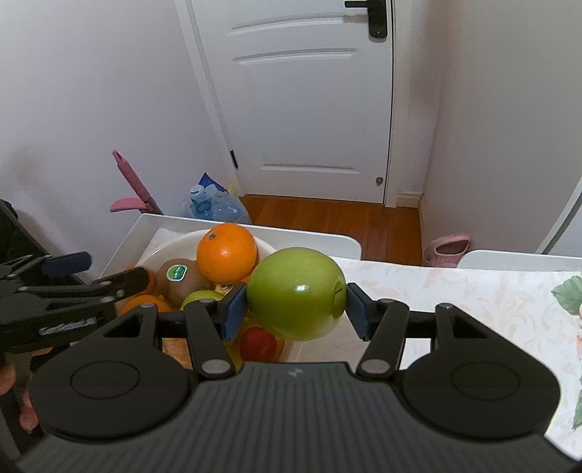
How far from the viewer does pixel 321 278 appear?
11.6cm

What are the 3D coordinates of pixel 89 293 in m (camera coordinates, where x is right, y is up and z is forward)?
(-0.115, -0.039, 0.117)

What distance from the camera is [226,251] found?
0.727 feet

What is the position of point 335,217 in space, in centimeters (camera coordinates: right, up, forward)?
(20.3, 3.1, 132.4)

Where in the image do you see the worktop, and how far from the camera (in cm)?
(473, 291), 22.1 cm

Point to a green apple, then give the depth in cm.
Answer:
(297, 293), 11.2 cm

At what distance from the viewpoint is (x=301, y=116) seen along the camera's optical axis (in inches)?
42.35

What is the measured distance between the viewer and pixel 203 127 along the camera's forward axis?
113.1 centimetres

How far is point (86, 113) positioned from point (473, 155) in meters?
1.05

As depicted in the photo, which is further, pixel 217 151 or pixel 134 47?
pixel 217 151

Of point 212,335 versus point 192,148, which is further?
point 192,148

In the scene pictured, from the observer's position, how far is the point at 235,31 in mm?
837

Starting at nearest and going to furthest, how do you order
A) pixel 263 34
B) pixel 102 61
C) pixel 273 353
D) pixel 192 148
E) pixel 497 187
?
1. pixel 273 353
2. pixel 497 187
3. pixel 102 61
4. pixel 263 34
5. pixel 192 148

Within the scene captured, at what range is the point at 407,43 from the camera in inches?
28.58

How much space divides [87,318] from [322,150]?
3.836 ft

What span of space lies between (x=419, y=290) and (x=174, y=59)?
1.10m

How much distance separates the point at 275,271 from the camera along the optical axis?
11.8 centimetres

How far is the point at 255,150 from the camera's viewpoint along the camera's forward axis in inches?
50.09

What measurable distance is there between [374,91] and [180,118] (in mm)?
766

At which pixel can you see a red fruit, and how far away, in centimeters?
(258,344), 19.6 centimeters
